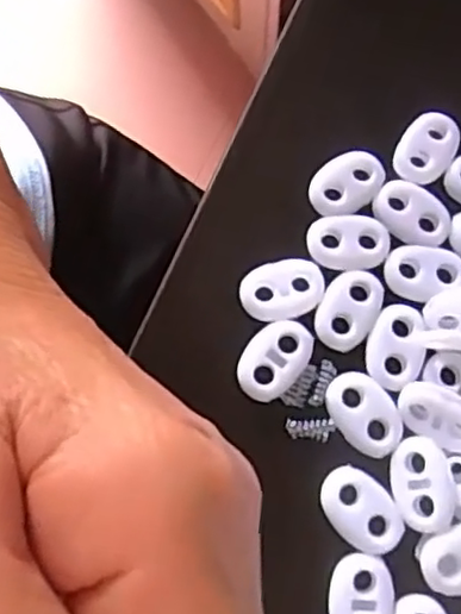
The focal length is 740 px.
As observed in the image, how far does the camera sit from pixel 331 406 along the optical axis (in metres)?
0.195

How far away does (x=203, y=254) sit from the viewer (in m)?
0.204

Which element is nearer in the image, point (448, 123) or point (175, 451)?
point (175, 451)

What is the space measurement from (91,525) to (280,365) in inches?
3.71

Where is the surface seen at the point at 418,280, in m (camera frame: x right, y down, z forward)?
(0.051, -0.007, 0.198)

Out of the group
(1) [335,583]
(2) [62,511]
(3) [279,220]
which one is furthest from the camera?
(3) [279,220]

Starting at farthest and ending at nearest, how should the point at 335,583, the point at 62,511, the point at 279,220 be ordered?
1. the point at 279,220
2. the point at 335,583
3. the point at 62,511

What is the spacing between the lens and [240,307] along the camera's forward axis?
0.200 m

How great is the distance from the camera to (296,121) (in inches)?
8.29

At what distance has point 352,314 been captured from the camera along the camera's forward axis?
19.7 cm

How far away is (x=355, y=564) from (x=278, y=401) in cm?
4.3

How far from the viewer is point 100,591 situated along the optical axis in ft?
0.358

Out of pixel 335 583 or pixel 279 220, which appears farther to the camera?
pixel 279 220

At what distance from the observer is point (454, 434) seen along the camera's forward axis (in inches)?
7.44

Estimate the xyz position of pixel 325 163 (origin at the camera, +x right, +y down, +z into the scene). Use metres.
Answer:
(0.027, -0.040, 0.205)

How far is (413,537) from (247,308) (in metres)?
0.071

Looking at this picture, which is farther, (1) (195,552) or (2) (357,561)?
(2) (357,561)

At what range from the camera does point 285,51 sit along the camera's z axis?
216 mm

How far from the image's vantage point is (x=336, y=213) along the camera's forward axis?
0.203m

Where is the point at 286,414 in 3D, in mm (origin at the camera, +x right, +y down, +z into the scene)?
(15, 28, 196)

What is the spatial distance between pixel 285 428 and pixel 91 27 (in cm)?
124.5

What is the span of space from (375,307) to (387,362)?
0.048 ft
